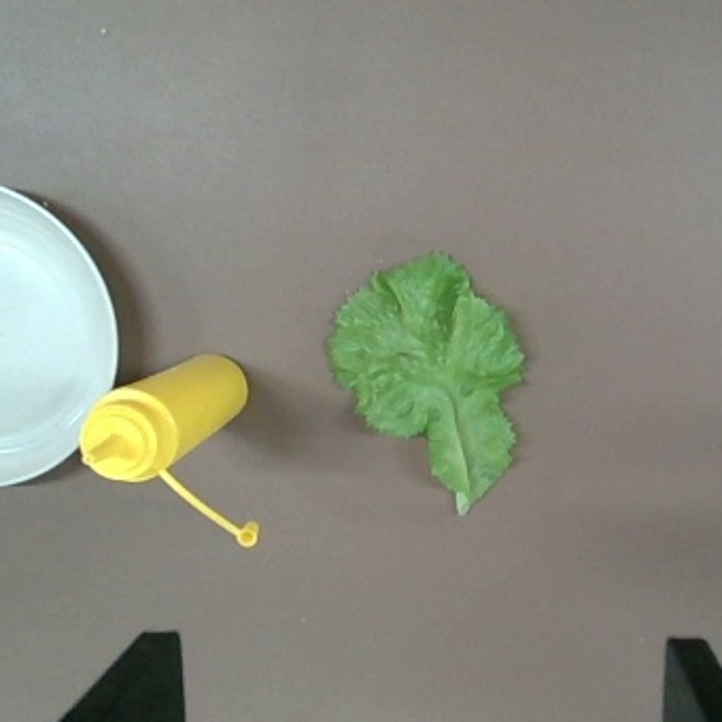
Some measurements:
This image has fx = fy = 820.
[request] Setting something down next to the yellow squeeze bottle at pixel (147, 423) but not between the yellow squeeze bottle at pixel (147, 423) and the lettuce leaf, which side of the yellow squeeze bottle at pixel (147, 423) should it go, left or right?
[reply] Left
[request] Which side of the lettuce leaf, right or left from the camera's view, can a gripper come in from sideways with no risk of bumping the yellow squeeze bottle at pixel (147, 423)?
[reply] Right
